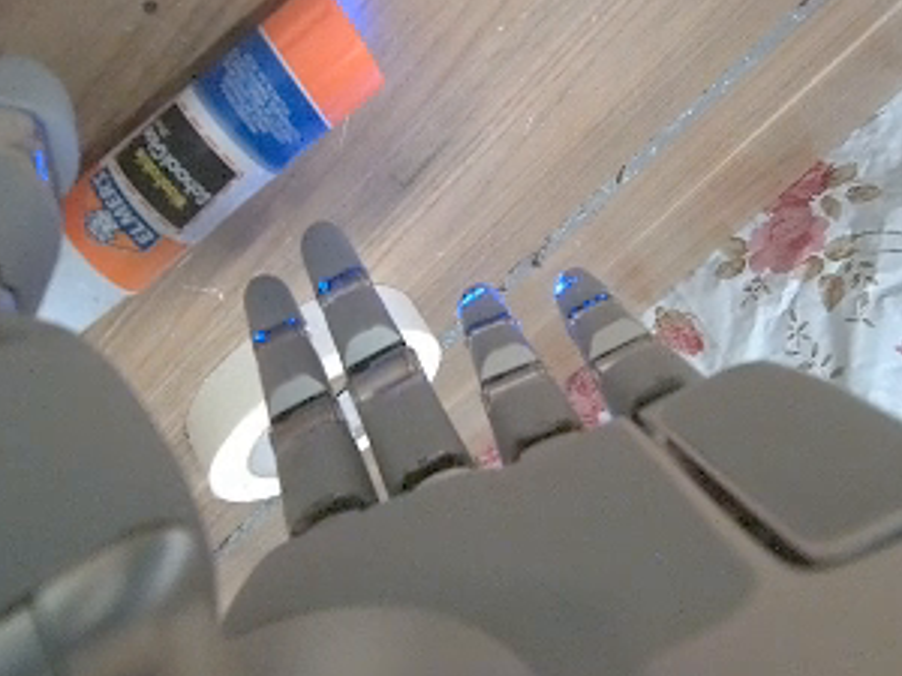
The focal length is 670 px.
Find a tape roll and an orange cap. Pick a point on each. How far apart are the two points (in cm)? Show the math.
Tape roll: pixel (230, 428), depth ≈ 25.5 cm
Orange cap: pixel (314, 37), depth ≈ 14.7 cm
Gap in the image plane ≈ 10.9 cm
Depth gap = 25.5 - 14.7 = 10.8 cm
Distance = √(gap in the image plane² + depth gap²) = √(10.9² + 10.8²) = 15.3 cm
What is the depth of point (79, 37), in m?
0.139
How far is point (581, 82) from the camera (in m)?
0.260
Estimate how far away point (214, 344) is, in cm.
24.7
